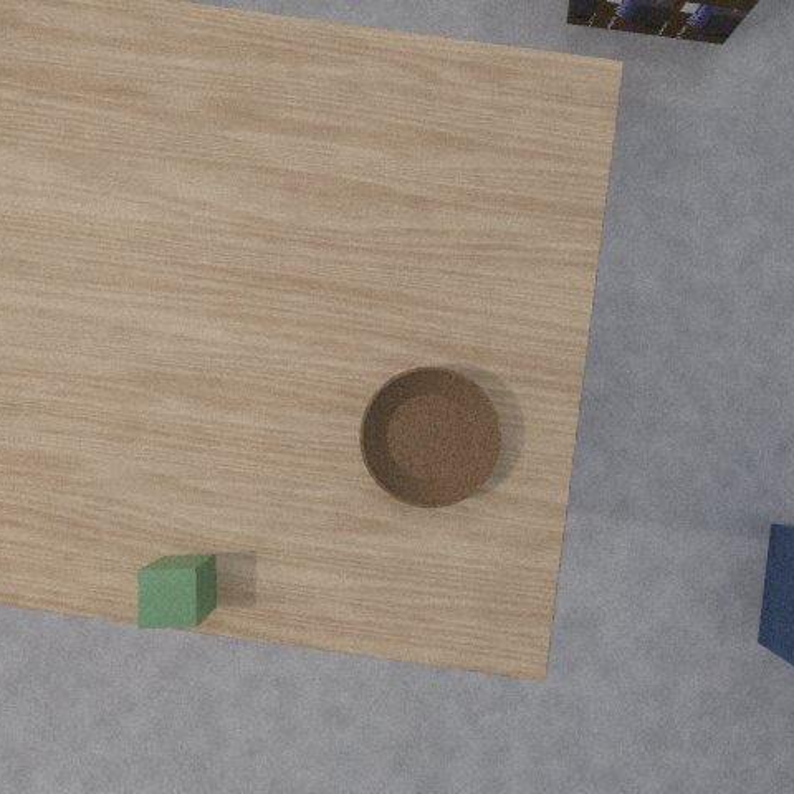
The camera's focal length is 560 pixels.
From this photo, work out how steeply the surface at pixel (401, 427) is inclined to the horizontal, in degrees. roughly 0 degrees
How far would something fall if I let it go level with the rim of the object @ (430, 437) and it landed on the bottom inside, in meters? roughly 0.028 metres
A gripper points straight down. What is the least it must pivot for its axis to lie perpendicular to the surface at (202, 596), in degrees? roughly 88 degrees
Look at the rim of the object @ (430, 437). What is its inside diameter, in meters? roughly 0.138 metres
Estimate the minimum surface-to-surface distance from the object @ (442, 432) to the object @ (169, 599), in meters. roughly 0.190 metres
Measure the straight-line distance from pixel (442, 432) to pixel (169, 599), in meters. roughly 0.317 metres
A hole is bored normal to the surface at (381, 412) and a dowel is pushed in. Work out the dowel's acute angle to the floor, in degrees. roughly 42 degrees
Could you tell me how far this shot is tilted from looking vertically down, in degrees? roughly 3 degrees
